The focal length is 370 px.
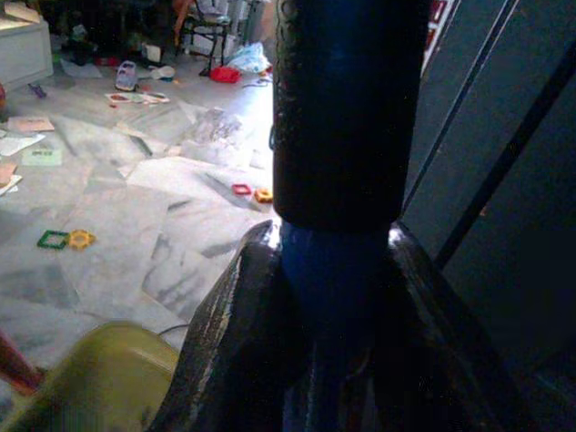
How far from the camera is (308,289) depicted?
6.6cm

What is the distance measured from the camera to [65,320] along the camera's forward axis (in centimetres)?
92.7

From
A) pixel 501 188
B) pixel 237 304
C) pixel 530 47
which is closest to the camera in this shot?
pixel 237 304

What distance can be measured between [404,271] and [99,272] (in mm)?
1160

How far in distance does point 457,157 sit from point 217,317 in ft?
1.062

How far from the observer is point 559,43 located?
268 millimetres

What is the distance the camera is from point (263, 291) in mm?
63

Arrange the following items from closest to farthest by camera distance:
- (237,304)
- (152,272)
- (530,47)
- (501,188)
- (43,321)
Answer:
1. (237,304)
2. (530,47)
3. (501,188)
4. (43,321)
5. (152,272)

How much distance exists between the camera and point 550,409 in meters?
0.344

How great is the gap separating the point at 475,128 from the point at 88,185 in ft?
4.553

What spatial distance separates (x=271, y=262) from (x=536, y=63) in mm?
308

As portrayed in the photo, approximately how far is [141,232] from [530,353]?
1.147 meters

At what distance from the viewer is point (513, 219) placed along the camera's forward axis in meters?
0.331

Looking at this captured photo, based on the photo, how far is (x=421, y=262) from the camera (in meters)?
0.071

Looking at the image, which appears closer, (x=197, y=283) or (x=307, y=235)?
(x=307, y=235)

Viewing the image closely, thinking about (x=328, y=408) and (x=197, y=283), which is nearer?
(x=328, y=408)

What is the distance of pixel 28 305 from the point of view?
93.6 cm

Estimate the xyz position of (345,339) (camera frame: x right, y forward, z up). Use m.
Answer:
(0.011, 0.071, -0.023)

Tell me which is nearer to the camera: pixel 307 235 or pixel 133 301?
pixel 307 235

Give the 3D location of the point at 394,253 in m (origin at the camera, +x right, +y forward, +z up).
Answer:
(0.021, 0.072, -0.007)

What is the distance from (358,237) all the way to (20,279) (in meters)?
1.188

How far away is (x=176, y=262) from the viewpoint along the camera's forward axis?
116.7cm

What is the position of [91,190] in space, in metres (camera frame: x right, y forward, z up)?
(-0.716, 1.348, 0.091)
